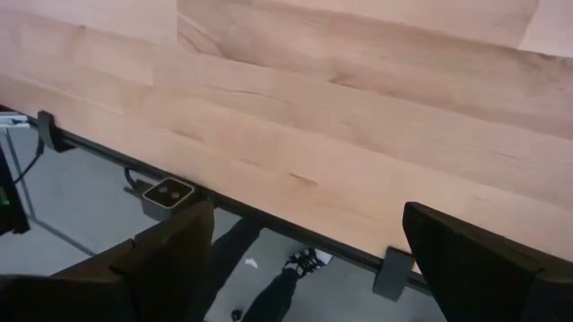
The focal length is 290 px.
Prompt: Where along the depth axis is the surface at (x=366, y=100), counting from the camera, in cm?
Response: 23.0 cm from the camera.

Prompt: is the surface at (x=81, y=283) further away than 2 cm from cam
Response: yes

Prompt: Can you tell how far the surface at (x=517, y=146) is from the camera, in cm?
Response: 20.0 cm or so.

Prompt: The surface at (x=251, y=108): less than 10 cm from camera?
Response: no

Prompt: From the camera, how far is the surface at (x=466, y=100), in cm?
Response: Estimated at 20.2 cm.

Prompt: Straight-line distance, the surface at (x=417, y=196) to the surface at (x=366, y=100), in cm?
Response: About 9.1 cm.

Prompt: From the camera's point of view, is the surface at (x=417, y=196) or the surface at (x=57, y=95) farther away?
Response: The surface at (x=57, y=95), I'd say.

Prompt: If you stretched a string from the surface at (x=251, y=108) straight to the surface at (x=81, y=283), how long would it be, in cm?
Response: Best guess: 24.1 cm.

